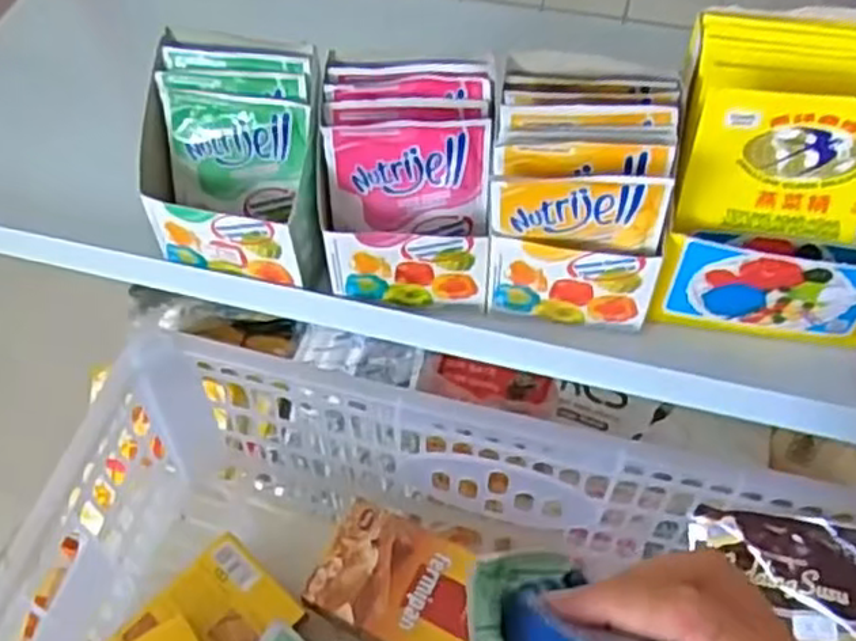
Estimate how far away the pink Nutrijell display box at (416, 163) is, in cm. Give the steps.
Edge pixels: (406, 57), (405, 305)
True size ≈ 12.3 cm
Size in pixels = √((406 - 405)² + (305 - 57)²) = 248 px
Focal length ≈ 860 px
Depth = focal length × true size / size in pixels = 860 × 12.3 / 248 = 42.7 cm
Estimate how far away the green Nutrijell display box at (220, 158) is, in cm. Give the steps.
Edge pixels: (233, 36), (233, 274)
True size ≈ 12.1 cm
Size in pixels = 274 - 36 = 238 px
Depth = focal length × true size / size in pixels = 860 × 12.1 / 238 = 43.7 cm
